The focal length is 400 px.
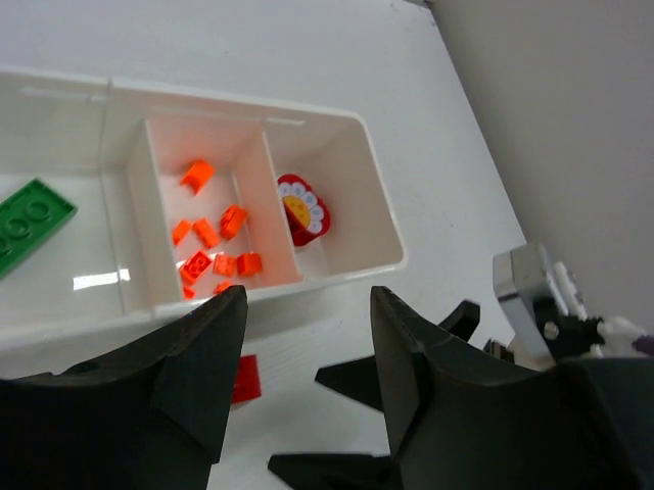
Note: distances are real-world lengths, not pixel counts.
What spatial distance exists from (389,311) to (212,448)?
6.1 cm

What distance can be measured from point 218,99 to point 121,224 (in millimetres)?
117

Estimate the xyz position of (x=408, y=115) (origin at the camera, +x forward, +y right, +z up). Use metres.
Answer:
(0.555, 0.110, 0.188)

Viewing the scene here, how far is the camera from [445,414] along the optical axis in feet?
0.21

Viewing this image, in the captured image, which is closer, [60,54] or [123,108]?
[123,108]

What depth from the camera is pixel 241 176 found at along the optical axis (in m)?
0.34

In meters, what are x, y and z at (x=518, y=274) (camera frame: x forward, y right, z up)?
(0.175, 0.083, -0.010)

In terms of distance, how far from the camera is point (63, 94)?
0.22 m

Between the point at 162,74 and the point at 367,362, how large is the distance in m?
0.30

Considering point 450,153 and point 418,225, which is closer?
point 418,225

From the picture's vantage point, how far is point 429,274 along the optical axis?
0.48 metres

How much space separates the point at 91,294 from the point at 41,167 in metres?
0.10

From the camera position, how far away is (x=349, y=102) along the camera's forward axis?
0.49m

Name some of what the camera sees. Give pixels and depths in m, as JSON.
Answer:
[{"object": "flat green plate", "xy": [31, 223], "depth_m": 0.256}]

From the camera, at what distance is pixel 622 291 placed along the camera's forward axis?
1.914ft

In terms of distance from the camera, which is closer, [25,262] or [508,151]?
[25,262]

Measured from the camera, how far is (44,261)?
26.0 centimetres

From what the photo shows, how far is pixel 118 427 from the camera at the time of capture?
0.06 m
